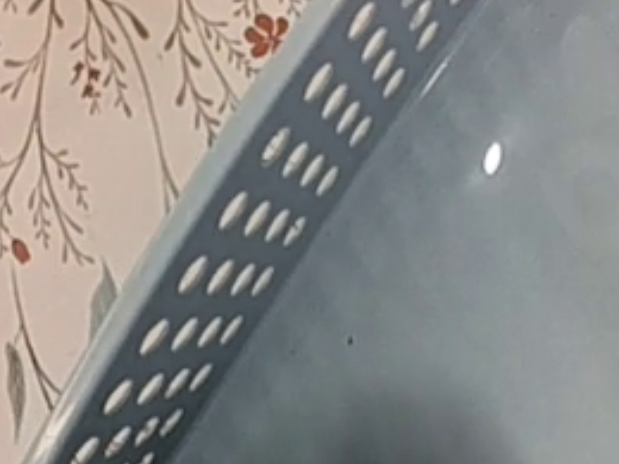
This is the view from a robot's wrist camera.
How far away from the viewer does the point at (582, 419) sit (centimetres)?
The camera is separated from the point at (582, 419) by 20.5 centimeters.
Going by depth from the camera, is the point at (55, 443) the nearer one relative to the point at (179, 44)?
yes
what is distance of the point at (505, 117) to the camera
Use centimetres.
In this image, the depth of the point at (505, 117) is roughly 21.4 centimeters.
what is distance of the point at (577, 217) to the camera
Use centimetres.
The scene depth at the point at (577, 217) is 20.9 centimeters.
